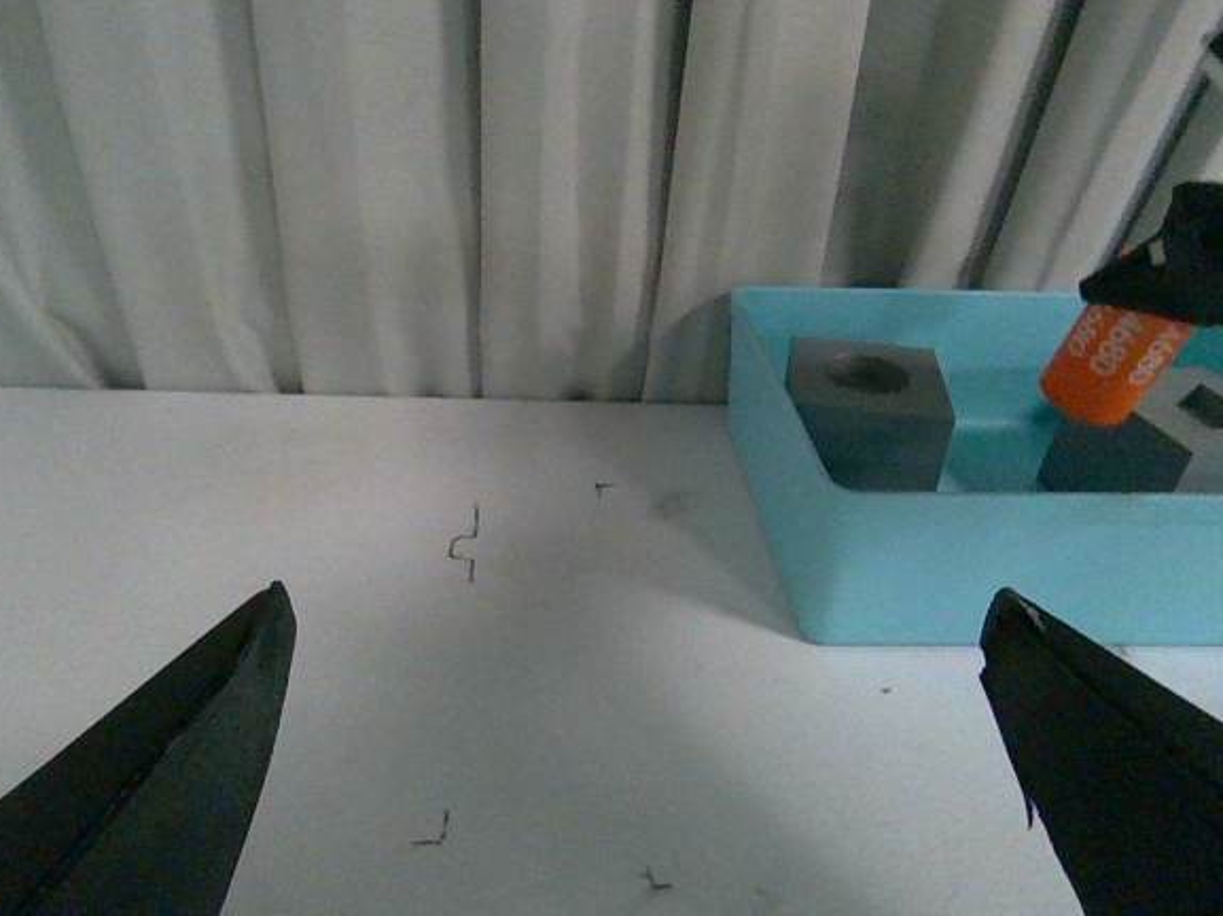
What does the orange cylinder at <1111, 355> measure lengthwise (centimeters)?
5.6 cm
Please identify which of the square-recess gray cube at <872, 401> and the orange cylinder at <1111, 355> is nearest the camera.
the orange cylinder
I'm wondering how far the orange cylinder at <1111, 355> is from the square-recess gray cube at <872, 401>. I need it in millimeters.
127 mm
